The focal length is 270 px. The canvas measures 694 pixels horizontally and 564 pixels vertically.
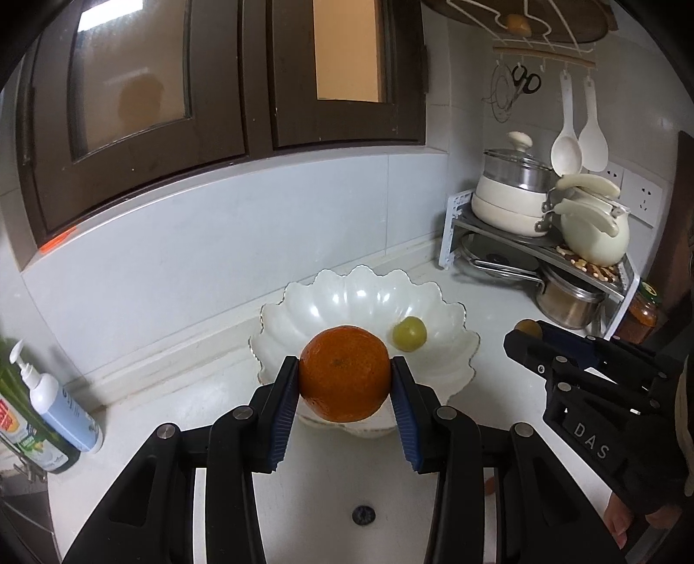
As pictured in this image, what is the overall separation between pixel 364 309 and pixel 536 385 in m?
0.301

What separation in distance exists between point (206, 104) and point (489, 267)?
53.6cm

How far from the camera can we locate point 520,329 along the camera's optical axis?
145 millimetres

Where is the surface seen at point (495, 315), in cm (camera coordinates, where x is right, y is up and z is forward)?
(27.8, -3.9, 43.3)

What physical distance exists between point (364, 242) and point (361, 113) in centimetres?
24.6

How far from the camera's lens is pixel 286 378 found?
9.5cm

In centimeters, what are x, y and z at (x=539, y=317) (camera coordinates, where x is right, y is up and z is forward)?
(38.2, -4.5, 41.8)

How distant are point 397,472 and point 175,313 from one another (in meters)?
0.344

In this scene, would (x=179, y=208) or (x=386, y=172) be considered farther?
(x=386, y=172)

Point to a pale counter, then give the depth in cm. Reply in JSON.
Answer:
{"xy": [182, 417], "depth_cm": 28.3}

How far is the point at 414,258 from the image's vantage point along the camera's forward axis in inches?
21.94

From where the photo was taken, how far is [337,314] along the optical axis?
0.423m

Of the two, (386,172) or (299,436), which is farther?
(386,172)

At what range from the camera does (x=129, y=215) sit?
8.82 inches

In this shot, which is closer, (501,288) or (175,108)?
(175,108)

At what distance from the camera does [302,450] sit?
25.9cm

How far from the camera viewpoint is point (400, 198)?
47.1 cm

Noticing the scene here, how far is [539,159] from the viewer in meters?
0.369
